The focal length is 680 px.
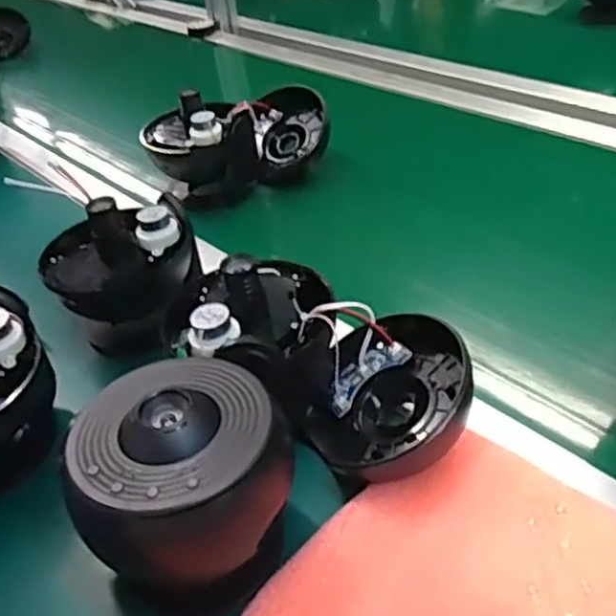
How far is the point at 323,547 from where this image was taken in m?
0.388

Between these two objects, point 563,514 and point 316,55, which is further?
point 316,55

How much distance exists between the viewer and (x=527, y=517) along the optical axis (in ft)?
1.275

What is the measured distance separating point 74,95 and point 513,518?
3.676 feet

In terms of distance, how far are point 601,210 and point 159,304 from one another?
42.8 centimetres

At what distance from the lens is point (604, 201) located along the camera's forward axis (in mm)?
664

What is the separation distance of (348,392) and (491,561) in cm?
13.9

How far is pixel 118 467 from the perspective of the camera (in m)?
0.329

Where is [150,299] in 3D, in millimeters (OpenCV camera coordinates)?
(-122, -6, 529)

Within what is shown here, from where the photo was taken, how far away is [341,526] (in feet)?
1.305

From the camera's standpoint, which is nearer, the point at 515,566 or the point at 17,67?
the point at 515,566

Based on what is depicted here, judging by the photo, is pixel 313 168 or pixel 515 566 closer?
pixel 515 566

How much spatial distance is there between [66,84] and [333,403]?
39.72 inches

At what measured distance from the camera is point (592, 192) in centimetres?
67.1

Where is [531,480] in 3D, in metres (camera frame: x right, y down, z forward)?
(0.132, 0.102, 0.406)

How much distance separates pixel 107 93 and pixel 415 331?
957 mm

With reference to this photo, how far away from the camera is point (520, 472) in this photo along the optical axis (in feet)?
1.348

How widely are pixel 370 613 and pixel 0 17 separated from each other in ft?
3.866

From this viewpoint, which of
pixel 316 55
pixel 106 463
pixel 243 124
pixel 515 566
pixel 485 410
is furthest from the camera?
pixel 316 55

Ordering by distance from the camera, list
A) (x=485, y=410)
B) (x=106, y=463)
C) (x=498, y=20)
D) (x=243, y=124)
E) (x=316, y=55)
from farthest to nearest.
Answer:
(x=498, y=20)
(x=316, y=55)
(x=243, y=124)
(x=485, y=410)
(x=106, y=463)

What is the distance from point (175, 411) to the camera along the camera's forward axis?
0.345 meters

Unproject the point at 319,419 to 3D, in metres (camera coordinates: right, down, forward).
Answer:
(0.007, 0.074, 0.458)

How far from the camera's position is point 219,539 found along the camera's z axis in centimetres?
34.2
